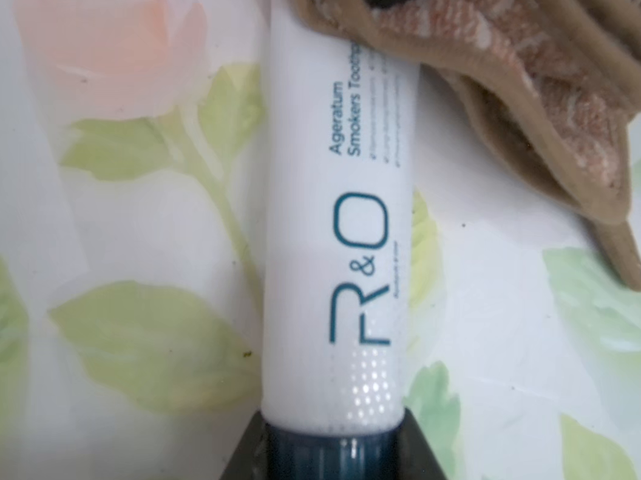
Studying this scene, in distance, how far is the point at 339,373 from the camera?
0.085 m

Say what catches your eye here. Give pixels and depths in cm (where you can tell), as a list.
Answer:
- cloth (522,61)
- white toothpaste tube (332,231): 9.0 cm

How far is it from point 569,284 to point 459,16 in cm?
8.0

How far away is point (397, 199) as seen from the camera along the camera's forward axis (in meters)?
0.096

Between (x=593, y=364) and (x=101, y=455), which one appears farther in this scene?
(x=593, y=364)

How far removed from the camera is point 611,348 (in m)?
0.120

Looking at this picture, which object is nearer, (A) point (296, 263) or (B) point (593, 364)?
(A) point (296, 263)

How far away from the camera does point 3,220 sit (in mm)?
95

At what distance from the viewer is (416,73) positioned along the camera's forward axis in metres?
0.106

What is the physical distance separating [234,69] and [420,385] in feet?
0.303

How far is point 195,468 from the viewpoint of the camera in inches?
3.79

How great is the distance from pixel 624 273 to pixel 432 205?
0.065 meters

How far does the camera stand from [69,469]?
9.2cm

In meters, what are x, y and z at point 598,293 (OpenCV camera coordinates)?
(0.085, 0.015, 0.121)

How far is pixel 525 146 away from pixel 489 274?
35 millimetres

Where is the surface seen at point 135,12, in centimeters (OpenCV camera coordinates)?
(-4.8, -5.6, 10.4)

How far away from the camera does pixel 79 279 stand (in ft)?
0.316
